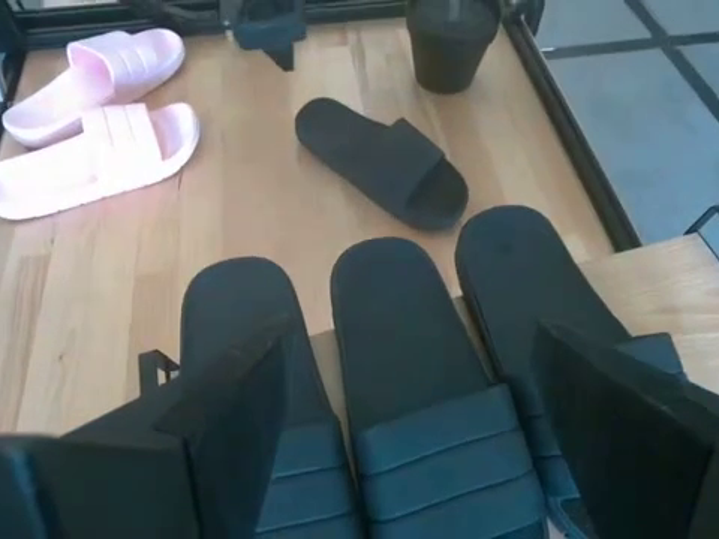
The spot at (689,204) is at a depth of 1690 mm.
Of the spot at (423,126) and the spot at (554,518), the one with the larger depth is the spot at (423,126).
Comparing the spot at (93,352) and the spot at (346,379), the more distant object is the spot at (93,352).
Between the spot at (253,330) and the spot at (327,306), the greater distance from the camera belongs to the spot at (327,306).
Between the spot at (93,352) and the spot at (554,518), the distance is 431 mm.
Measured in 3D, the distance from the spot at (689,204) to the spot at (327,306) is 1718 mm.
